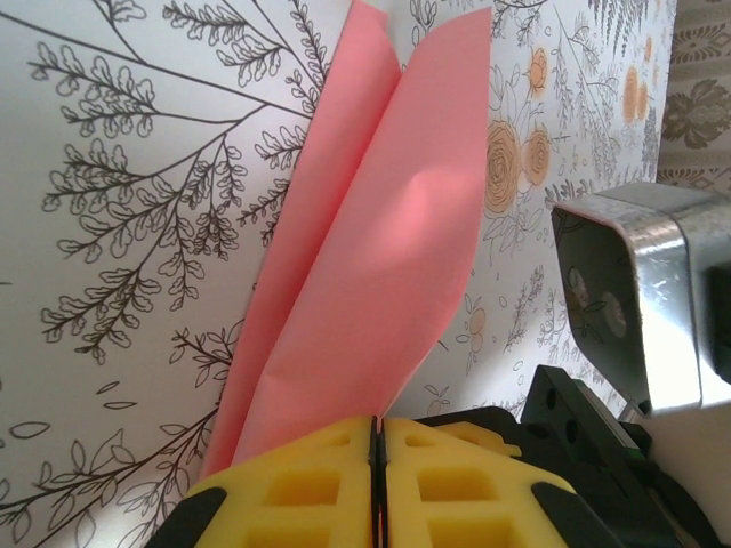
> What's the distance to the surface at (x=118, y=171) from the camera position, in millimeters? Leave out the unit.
79
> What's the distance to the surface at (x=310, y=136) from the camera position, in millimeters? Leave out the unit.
109
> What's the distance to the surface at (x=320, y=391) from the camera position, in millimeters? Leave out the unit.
106
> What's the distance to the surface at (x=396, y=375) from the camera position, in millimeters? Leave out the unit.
111
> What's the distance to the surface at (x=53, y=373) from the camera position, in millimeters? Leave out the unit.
76
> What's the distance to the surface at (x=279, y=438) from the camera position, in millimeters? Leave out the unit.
103
